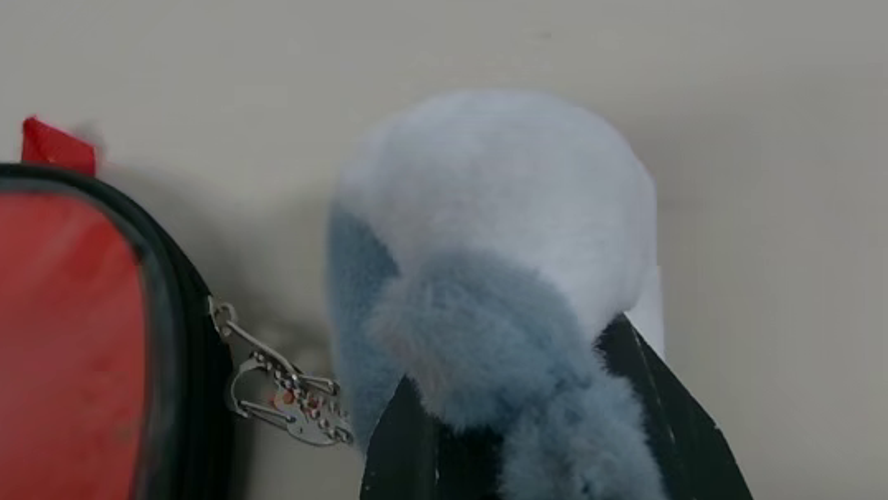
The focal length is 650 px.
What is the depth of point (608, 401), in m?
0.062
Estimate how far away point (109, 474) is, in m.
0.132
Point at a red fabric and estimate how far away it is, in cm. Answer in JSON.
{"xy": [47, 144], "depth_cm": 19.1}
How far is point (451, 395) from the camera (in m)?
0.063
